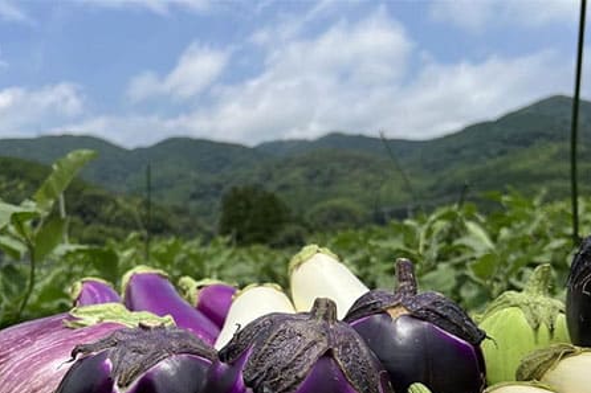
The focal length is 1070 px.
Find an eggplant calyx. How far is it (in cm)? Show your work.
Pixel: (301, 352)
Edges: (223, 348), (374, 356)
Size in the image = √((374 − 223)² + (356 − 348)²) = 151 px
Real size ≈ 8.0 cm
Distance from the camera = focal length × real size ÷ size in the image = 1070 × 8.0 ÷ 151 = 56.7 cm
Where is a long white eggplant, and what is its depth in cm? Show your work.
Pixel: (252, 308)
Edges: (215, 343), (281, 289)
Size in the image = √((281 − 215)² + (343 − 289)²) = 85 px
Real size ≈ 6.4 cm
Distance from the camera = focal length × real size ÷ size in the image = 1070 × 6.4 ÷ 85 = 80.6 cm
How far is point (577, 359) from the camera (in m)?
0.606
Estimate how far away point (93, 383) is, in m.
0.620
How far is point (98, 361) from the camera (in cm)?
63.2
